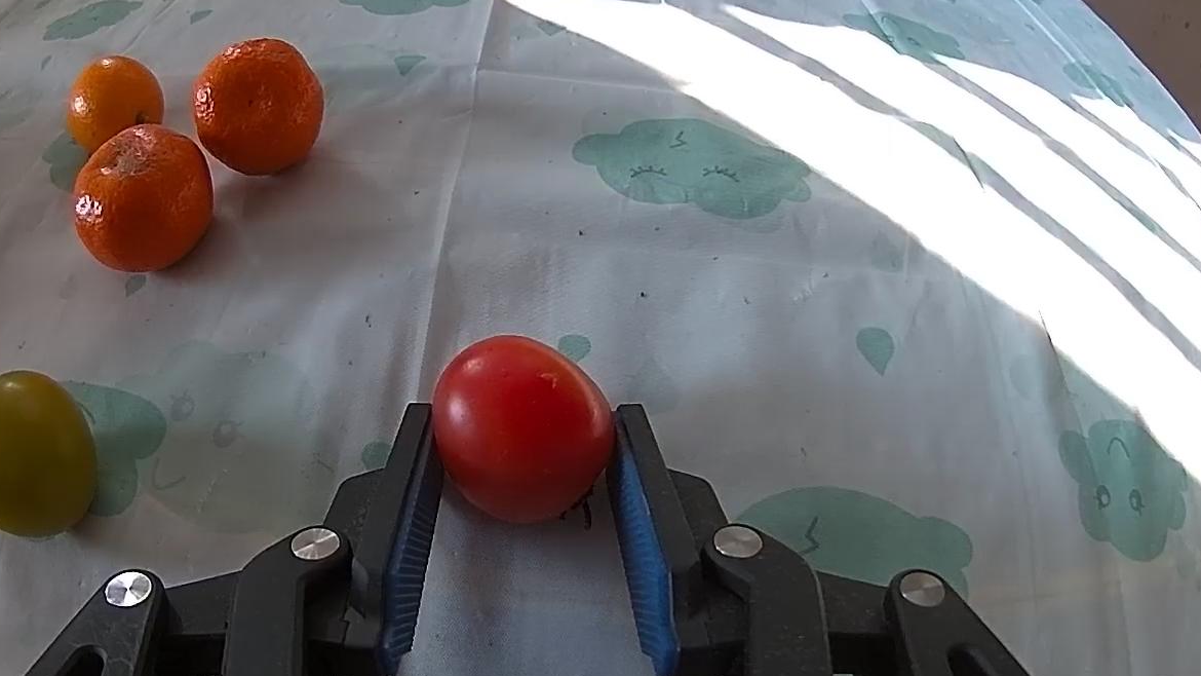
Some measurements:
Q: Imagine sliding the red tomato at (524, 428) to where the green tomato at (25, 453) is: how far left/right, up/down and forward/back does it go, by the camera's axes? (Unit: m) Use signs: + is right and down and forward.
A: [-0.101, 0.012, -0.006]
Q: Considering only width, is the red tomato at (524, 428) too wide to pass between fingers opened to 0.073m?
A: no
